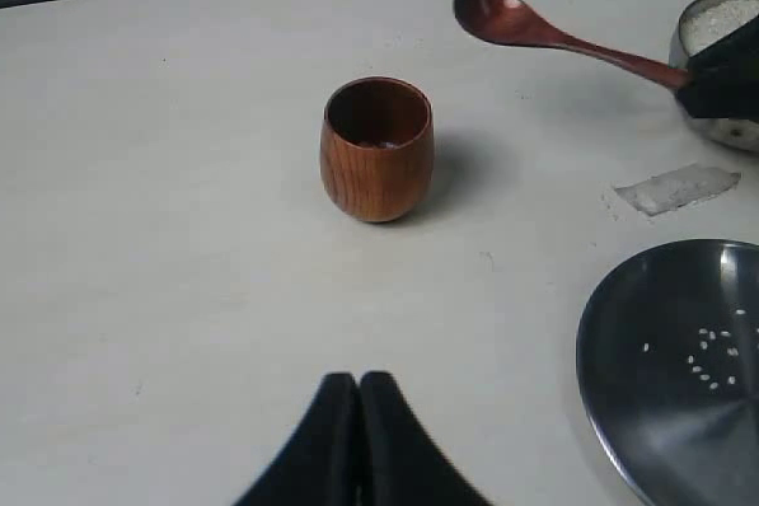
the move, not forward, that aims the claw at the spoon (mm)?
right 91 mm / up 76 mm
What lateral offset separates the cup at pixel (375, 132) from the gripper's fingertips (mm)?
right 16 mm
What's the range from the camera to the spoon (mm)?
420 mm
How far left or right of the fingertips is the bowl at pixel (735, 132) (mm)?
right 271 mm
Along the approach direction, how far must the gripper still advance to reach the bowl at pixel (735, 132) (mm)?
349 mm
if the hand moves 600 mm straight ahead, does it still fall short of the cup at pixel (375, 132)
no
